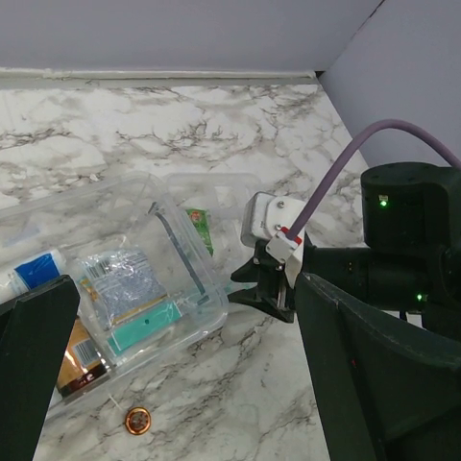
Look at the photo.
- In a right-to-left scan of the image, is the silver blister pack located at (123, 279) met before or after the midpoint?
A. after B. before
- A.
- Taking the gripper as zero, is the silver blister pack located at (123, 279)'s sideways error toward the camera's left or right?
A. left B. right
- A.
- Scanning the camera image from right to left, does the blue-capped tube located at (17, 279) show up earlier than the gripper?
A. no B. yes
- A.
